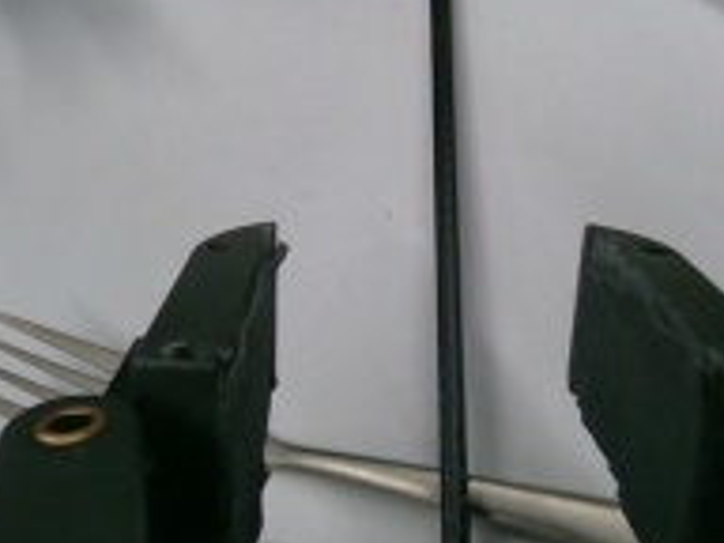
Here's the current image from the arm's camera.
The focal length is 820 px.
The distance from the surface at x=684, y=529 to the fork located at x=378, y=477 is 9 centimetres.
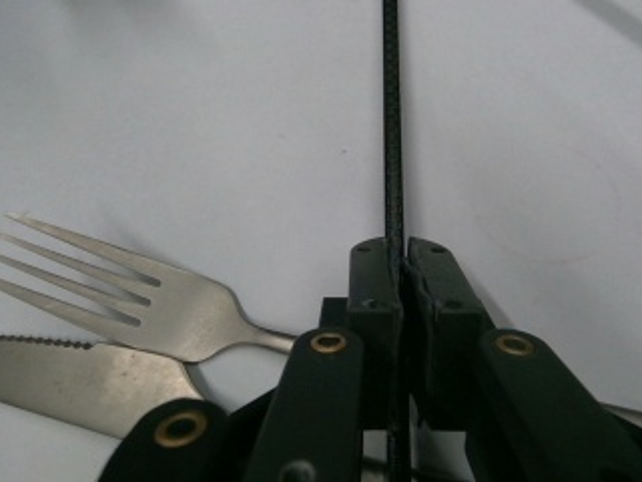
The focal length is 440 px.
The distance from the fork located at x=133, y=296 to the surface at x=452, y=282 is 9 centimetres.
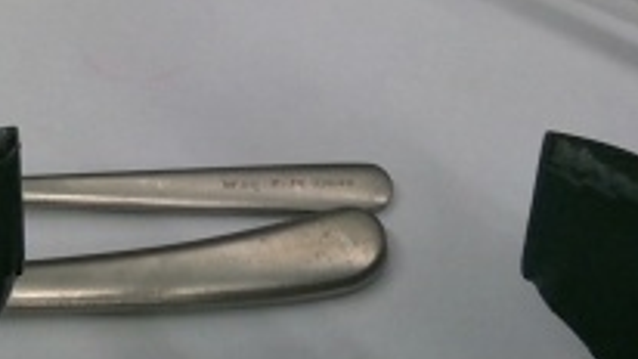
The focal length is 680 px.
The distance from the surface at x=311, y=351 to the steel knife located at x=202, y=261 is 3 centimetres.
